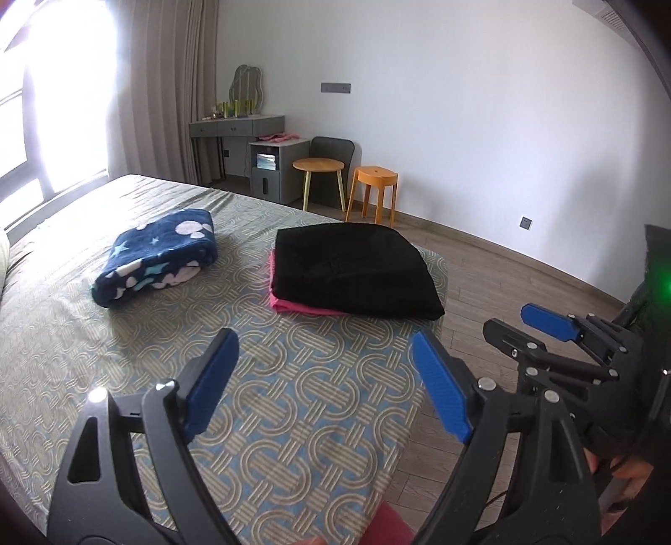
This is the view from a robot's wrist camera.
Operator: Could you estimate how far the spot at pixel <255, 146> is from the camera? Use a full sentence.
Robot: The spot at pixel <255, 146> appears at a camera distance of 181.0 centimetres.
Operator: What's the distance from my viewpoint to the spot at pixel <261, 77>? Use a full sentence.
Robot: The depth of the spot at pixel <261, 77> is 177.8 centimetres.
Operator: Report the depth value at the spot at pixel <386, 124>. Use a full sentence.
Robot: From the viewpoint of this photo, the spot at pixel <386, 124> is 161.1 centimetres away.
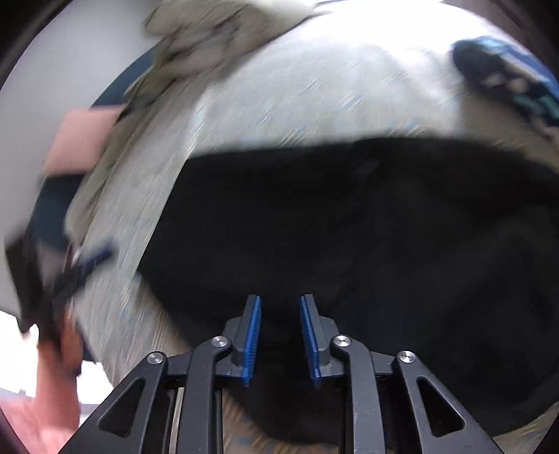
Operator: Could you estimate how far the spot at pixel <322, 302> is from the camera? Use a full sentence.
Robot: The spot at pixel <322, 302> appears at a camera distance of 14.4 centimetres.
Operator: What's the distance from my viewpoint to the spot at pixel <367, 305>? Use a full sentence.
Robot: The depth of the spot at pixel <367, 305> is 13.0 centimetres.
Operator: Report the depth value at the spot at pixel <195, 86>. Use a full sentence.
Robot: From the viewpoint of this photo, the spot at pixel <195, 86> is 50.3 centimetres away.
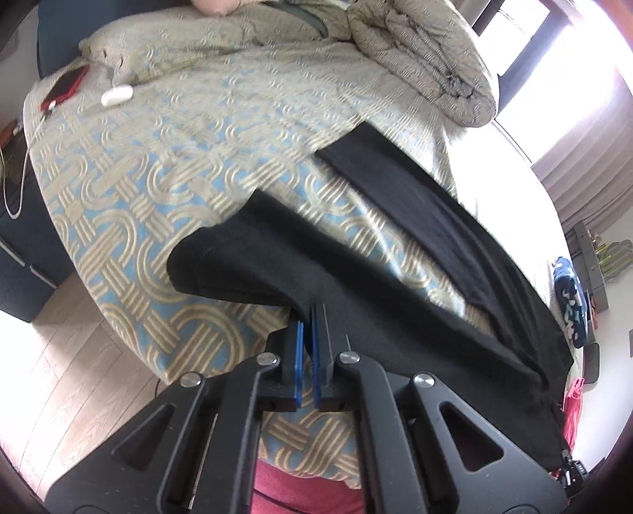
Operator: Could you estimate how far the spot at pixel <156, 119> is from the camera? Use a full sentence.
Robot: The spot at pixel <156, 119> appears at a camera distance of 24.2 centimetres.
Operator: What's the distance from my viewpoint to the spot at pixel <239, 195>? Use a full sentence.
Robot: The depth of the spot at pixel <239, 195> is 22.9 centimetres.
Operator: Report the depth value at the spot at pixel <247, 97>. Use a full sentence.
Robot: From the viewpoint of this photo, the spot at pixel <247, 97> is 32.0 centimetres away.
